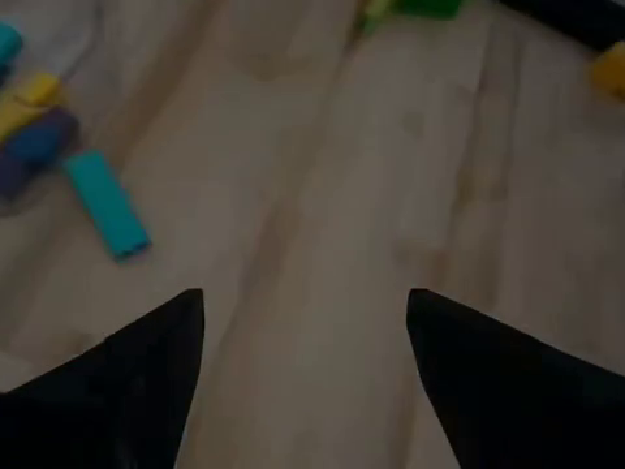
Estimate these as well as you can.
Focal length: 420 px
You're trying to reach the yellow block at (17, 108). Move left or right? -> Left.
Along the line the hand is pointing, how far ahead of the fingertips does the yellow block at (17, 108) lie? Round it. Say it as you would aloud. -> Nineteen centimetres.
